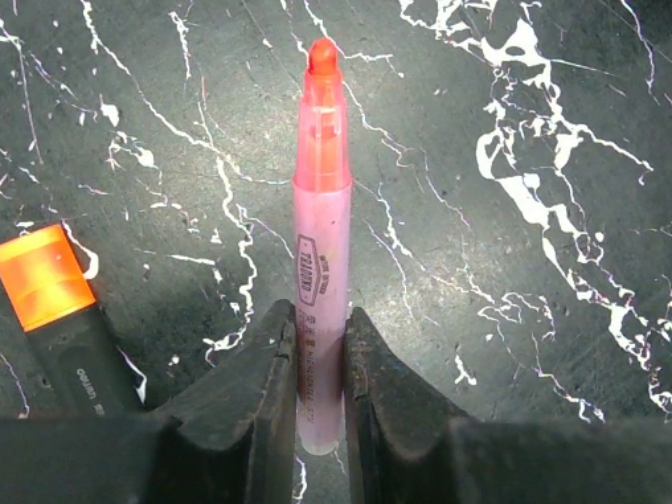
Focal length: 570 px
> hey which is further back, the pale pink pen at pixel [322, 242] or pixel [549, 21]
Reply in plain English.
Looks like pixel [549, 21].
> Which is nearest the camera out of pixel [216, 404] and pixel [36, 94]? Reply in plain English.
It's pixel [216, 404].
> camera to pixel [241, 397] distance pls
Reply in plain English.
Roughly 8.5 cm.
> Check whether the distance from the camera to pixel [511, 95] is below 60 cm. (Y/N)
Y
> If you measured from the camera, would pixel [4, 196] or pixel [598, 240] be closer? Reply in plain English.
Pixel [4, 196] is nearer.
